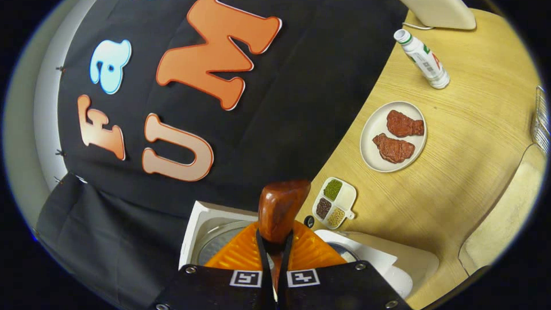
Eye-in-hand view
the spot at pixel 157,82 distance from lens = 46.5 cm
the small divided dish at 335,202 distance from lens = 54.9 cm
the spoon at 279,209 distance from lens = 10.8 cm
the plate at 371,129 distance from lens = 49.4 cm
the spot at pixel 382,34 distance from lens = 45.8 cm
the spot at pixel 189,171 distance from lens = 70.1 cm
